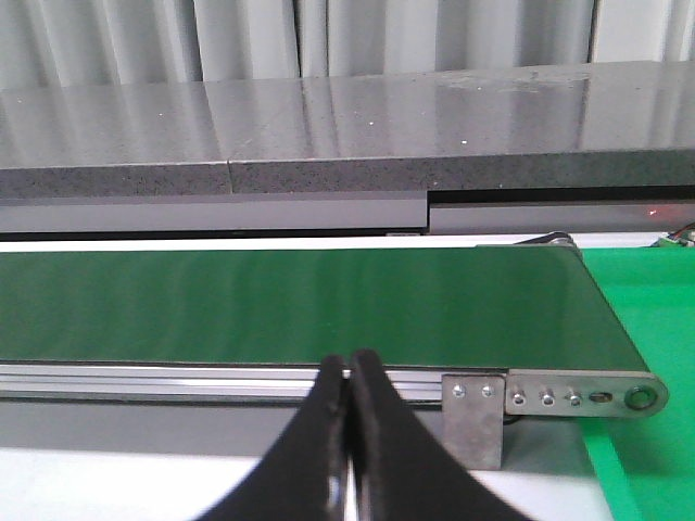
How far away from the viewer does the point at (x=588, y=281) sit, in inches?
14.6 inches

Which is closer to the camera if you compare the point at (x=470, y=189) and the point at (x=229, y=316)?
The point at (x=229, y=316)

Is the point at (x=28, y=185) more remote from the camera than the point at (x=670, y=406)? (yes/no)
Yes

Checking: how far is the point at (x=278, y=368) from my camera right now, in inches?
12.4 inches

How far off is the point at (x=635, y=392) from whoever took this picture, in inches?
11.1 inches

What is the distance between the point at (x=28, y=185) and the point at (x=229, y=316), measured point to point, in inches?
16.9 inches

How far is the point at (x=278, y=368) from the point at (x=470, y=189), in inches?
13.6 inches

